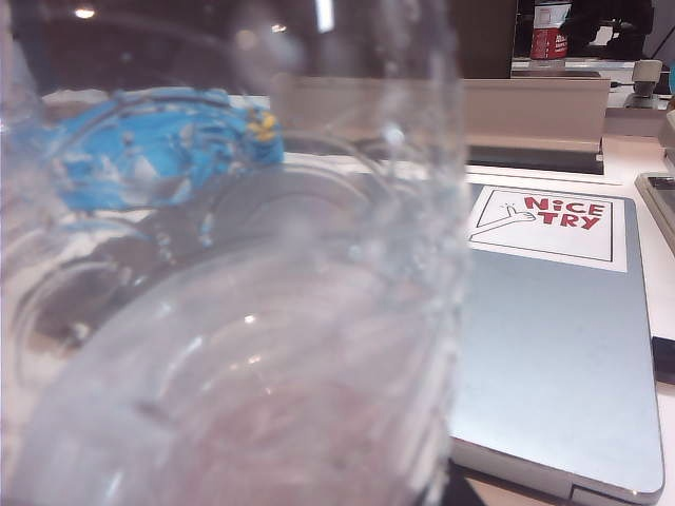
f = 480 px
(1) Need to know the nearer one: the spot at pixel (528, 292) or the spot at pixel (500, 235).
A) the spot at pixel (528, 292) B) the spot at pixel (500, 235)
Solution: A
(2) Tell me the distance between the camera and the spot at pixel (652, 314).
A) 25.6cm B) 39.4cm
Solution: A
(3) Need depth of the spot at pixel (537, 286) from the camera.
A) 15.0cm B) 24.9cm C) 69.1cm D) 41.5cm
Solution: B
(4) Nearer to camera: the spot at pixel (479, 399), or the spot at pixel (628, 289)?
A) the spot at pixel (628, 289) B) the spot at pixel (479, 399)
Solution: B
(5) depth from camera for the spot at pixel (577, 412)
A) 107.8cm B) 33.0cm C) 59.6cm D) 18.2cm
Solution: D
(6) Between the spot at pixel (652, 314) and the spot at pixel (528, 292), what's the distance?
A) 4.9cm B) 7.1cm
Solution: B
